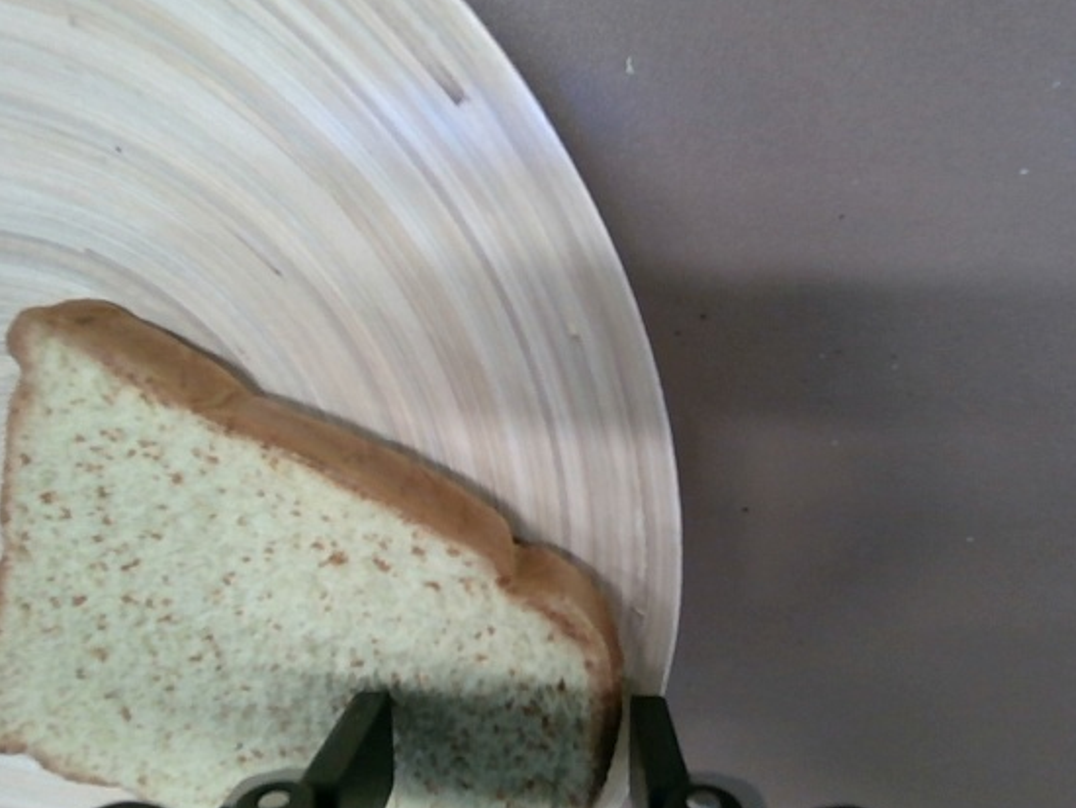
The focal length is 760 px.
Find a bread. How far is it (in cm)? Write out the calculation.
Pixel: (227, 564)
Edge pixels: (2, 506), (605, 767)
Size in the image = √((605 − 2)² + (767 − 506)²) = 657 px
Physical size ≈ 14.3 cm
Depth = focal length × physical size / size in the image = 760 × 14.3 / 657 = 16.5 cm
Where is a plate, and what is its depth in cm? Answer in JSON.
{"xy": [317, 180], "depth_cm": 14.0}
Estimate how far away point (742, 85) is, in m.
0.148
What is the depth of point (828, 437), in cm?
17.2
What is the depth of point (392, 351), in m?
0.155
